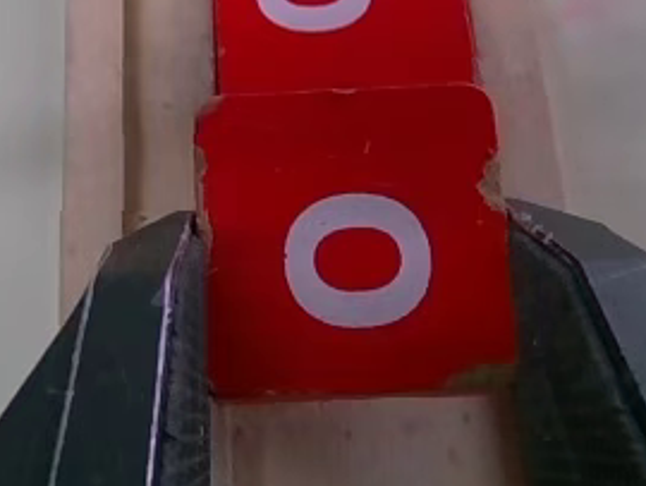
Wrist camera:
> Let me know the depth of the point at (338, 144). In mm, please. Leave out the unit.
98
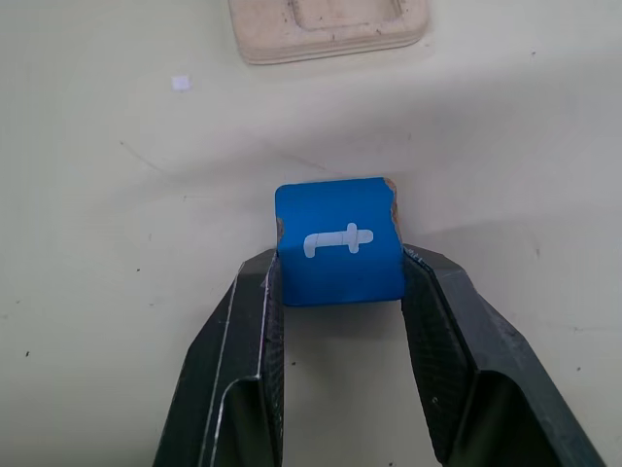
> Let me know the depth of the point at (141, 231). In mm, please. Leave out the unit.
108
